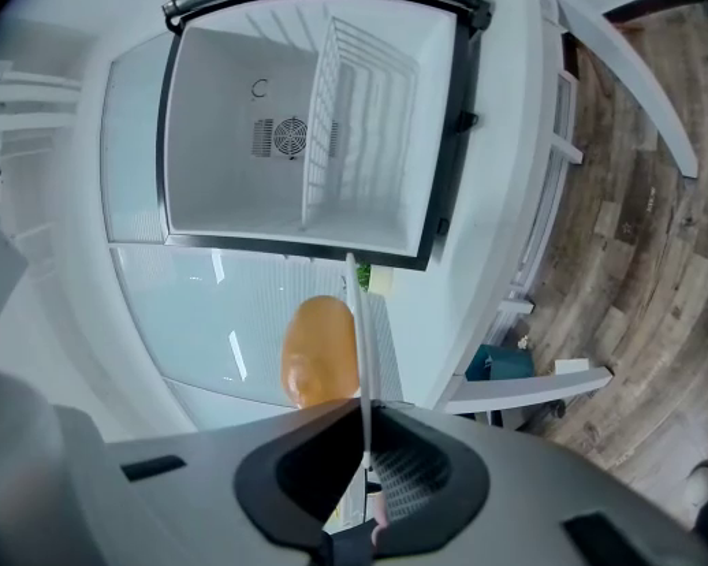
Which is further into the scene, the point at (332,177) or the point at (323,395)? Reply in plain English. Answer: The point at (332,177) lies farther out.
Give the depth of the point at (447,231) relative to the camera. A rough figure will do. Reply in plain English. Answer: The point at (447,231) sits about 30 centimetres away.
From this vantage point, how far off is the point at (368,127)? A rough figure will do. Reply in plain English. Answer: Around 39 centimetres.
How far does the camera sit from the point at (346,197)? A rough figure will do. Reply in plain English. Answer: The point at (346,197) sits about 46 centimetres away.
